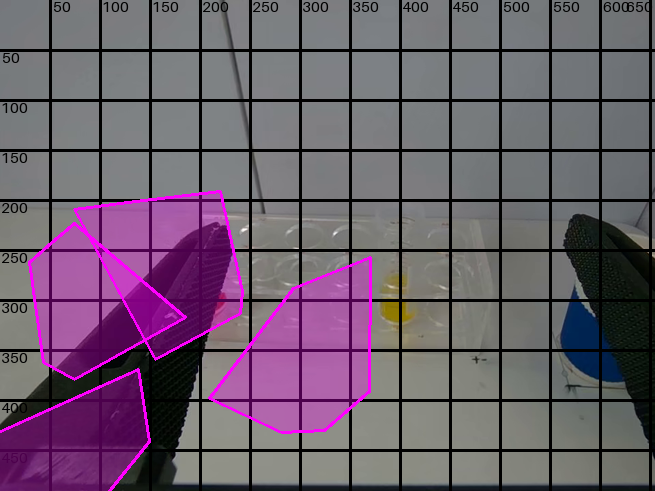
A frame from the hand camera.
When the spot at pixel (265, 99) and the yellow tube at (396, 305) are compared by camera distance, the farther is the spot at pixel (265, 99).
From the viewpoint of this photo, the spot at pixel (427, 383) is 0.320 m away.
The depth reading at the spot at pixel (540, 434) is 0.284 m.
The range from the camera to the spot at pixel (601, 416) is 0.289 m.
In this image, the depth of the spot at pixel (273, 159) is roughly 0.444 m.
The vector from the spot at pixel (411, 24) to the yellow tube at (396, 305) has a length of 0.221 m.
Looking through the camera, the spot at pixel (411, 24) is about 0.349 m away.
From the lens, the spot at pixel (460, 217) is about 0.463 m away.
